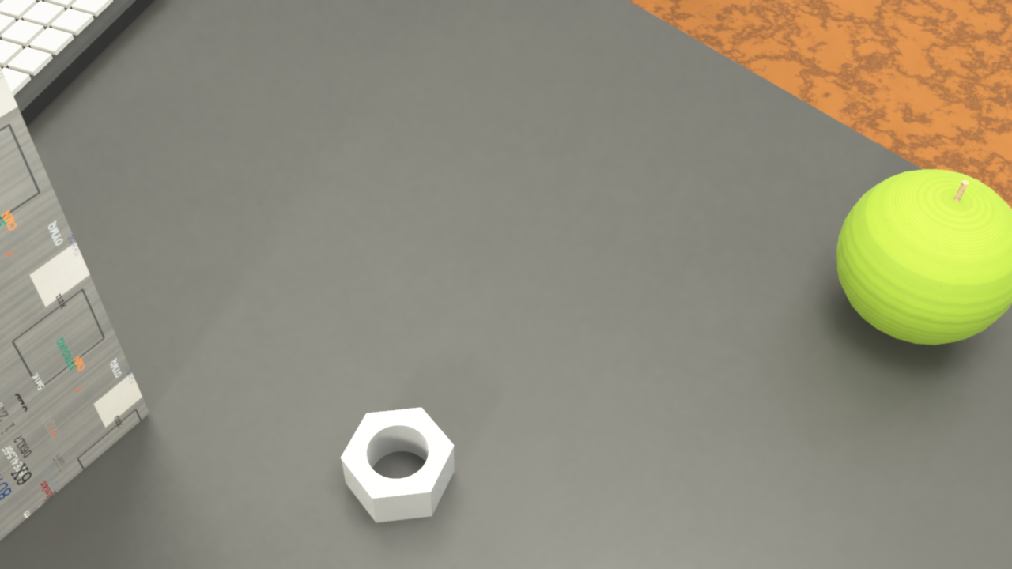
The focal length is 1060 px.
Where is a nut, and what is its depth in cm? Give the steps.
Position in the image: (394, 438)
Opposite edges: (344, 471), (453, 459)
Size in pixels = sqrt((453 - 344)^2 + (471 - 459)^2) = 110 px
True size: about 4.3 cm
Depth = focal length * true size / size in pixels = 1060 * 4.3 / 110 = 41.4 cm
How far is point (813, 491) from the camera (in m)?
0.435
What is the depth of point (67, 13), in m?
0.602
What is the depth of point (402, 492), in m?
0.408
